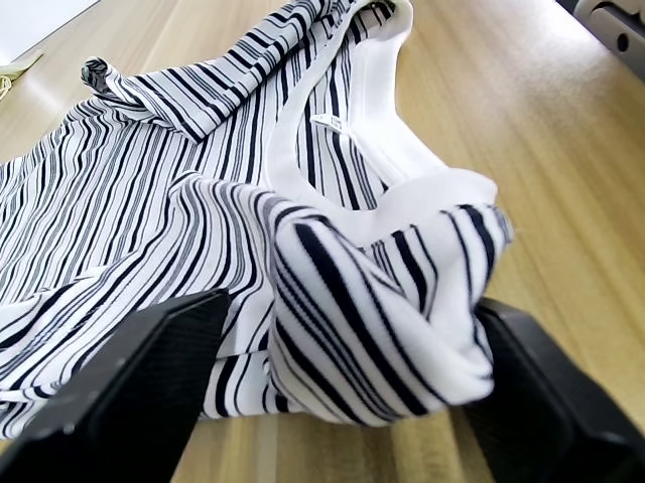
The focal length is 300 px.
**Question:** which is nearer, the spot at pixel 143,82 or the bunched fabric at 374,332
**Answer:** The bunched fabric at 374,332.

**Question:** Is the spot at pixel 481,212 more than 10 cm from where the picture was taken? Answer yes or no.
**Answer:** No.

**Question:** Which is further into the scene, the spot at pixel 118,146 or the spot at pixel 624,221?
**Answer:** The spot at pixel 118,146.

**Question:** What is the distance between the camera and the spot at pixel 19,189?
**Answer:** About 25 cm.

**Question:** the spot at pixel 333,302 or the spot at pixel 169,258 nearer to camera
**Answer:** The spot at pixel 333,302.

**Question:** Based on this photo, what's the distance between the spot at pixel 624,221 and the bunched fabric at 374,332?
**Answer:** About 9 cm.

**Question:** how far is it the spot at pixel 19,189 to the spot at pixel 143,82
**Answer:** About 15 cm.

